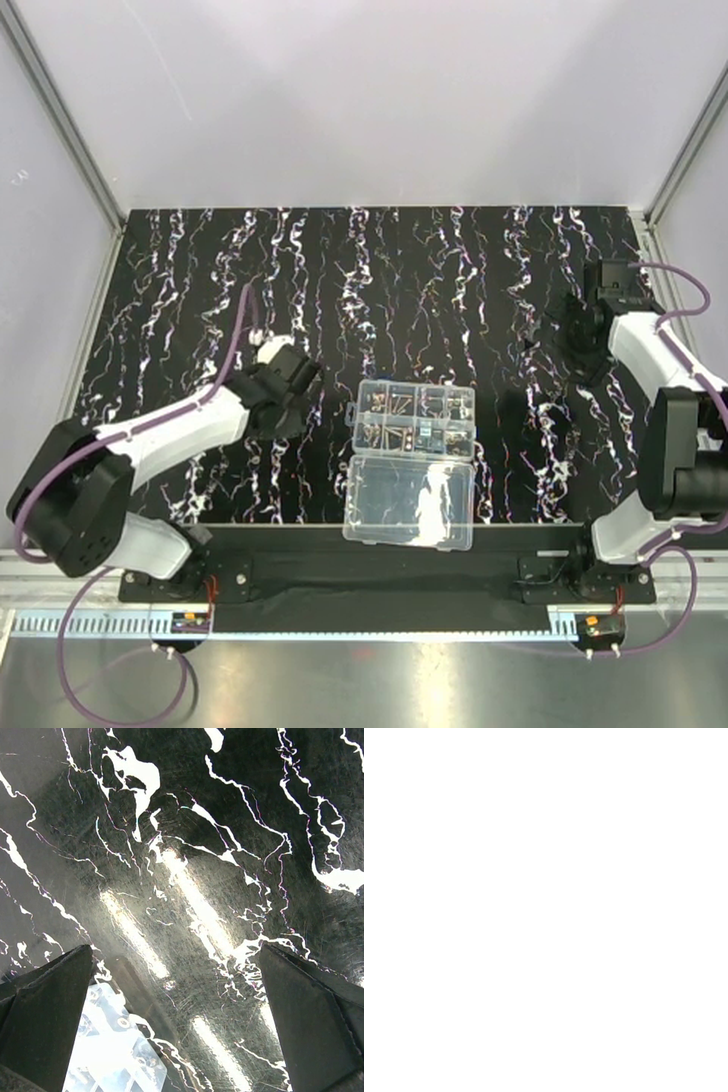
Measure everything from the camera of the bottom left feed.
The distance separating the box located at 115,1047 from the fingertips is 223 mm.
